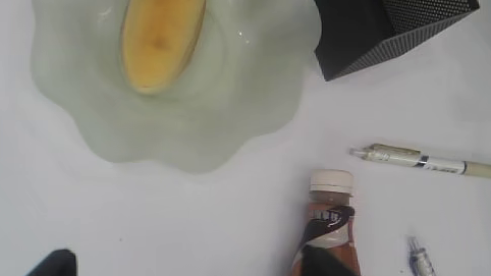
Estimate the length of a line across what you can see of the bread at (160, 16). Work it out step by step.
True size ≈ 5.7 cm
Endpoints: (127, 8), (201, 27)
Size in the image = √((201 - 127)² + (27 - 8)²) = 76 px
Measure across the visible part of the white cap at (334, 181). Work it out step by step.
True size ≈ 3.0 cm
Endpoints: (311, 179), (352, 183)
Size in the image = √((352 - 311)² + (183 - 179)²) = 41 px
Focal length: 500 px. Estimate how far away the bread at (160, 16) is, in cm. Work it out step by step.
Distance from the camera = focal length · true size / size in the image = 500 · 5.7 / 76 = 37.5 cm
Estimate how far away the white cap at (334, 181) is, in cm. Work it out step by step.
Distance from the camera = focal length · true size / size in the image = 500 · 3.0 / 41 = 36.6 cm
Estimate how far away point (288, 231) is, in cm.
41.6
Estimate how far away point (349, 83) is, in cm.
43.3
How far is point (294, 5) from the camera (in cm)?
38.5
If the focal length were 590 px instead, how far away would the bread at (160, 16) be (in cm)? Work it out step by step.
Distance from the camera = focal length · true size / size in the image = 590 · 5.7 / 76 = 44.2 cm
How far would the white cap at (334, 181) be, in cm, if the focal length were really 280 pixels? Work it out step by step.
Distance from the camera = focal length · true size / size in the image = 280 · 3.0 / 41 = 20.5 cm
